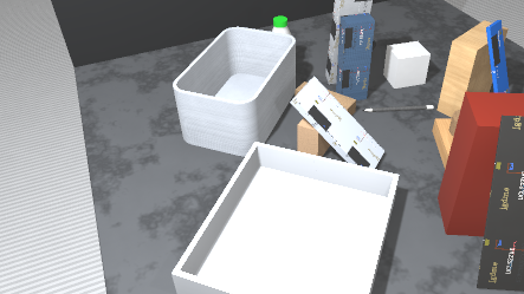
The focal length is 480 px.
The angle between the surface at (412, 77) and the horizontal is 90 deg.
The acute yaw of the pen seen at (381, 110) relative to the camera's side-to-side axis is 1 deg.
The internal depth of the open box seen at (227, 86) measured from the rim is 11.5 cm.
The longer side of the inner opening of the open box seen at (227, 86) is 24.5 cm.
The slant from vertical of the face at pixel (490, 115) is 90 deg.
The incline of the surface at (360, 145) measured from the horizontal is 39 deg.
